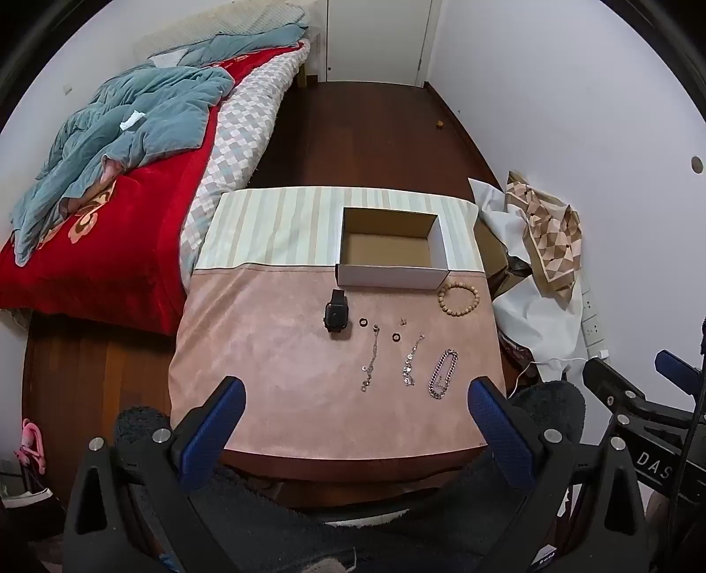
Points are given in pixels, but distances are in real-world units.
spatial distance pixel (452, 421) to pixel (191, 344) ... 44.8 centimeters
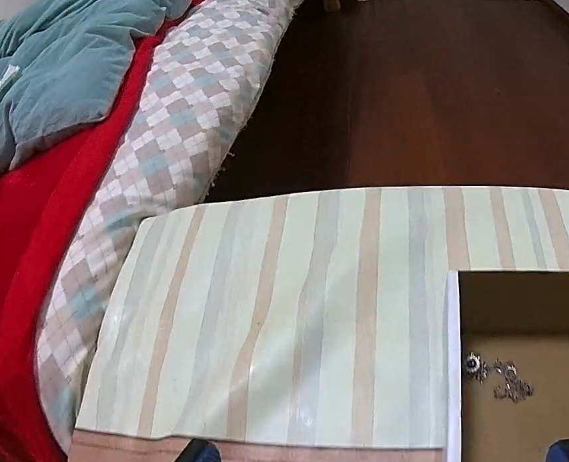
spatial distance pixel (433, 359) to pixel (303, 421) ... 9.0 centimeters
